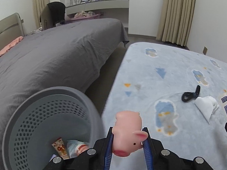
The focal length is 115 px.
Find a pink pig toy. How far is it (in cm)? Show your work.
Position in the image: (127, 134)
Edges: (113, 134), (147, 133)
Span in the image = √((147 − 113)² + (134 − 133)²) = 34 px
Actual span ≈ 3.1 cm
Distance from the camera = focal length × actual span ÷ span in the image = 115 × 3.1 ÷ 34 = 10.5 cm
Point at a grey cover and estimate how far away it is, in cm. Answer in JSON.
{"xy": [53, 55], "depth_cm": 38.7}
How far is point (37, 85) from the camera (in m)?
0.30
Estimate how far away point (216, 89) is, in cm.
29.3
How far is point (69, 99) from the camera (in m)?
0.26
